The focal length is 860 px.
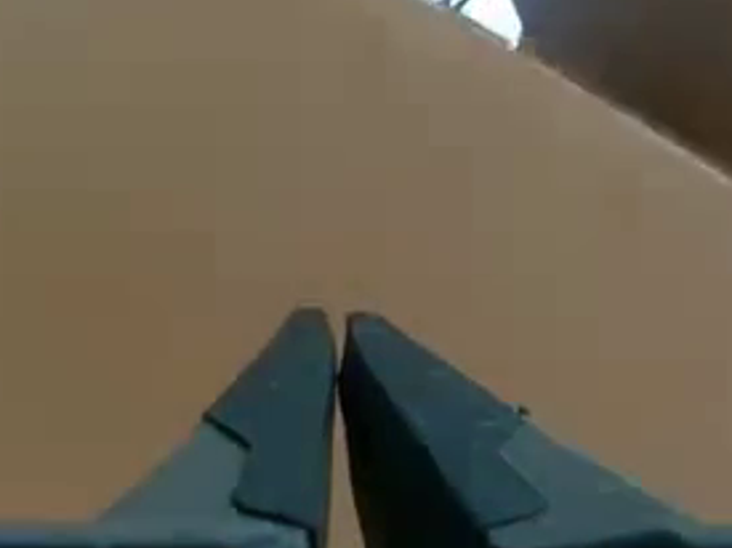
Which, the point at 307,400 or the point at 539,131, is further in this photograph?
the point at 539,131

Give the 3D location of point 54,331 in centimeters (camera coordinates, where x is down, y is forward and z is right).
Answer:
(1.4, 20.3, -7.5)

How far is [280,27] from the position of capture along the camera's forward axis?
7.33 inches

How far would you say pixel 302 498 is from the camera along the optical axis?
6.2cm

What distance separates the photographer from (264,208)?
197 millimetres

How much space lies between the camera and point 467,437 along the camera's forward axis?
0.074m

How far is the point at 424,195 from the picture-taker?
199 millimetres

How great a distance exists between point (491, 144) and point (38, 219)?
10.6 centimetres

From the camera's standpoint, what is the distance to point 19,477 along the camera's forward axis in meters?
0.212

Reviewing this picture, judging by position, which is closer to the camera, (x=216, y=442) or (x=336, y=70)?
(x=216, y=442)

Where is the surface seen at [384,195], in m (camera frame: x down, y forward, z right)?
(-0.018, 0.199, 0.004)

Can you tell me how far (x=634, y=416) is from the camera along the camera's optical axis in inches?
8.27

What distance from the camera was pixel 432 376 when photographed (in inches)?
3.41

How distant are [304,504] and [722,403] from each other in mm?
172

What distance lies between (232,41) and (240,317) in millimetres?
64

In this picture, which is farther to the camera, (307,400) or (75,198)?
(75,198)

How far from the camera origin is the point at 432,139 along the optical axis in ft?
0.642

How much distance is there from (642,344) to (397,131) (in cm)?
7.4

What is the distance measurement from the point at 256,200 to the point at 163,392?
5.2 cm

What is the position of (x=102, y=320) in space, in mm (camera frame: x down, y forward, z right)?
(11, 202, -63)

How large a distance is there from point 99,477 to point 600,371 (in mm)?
123
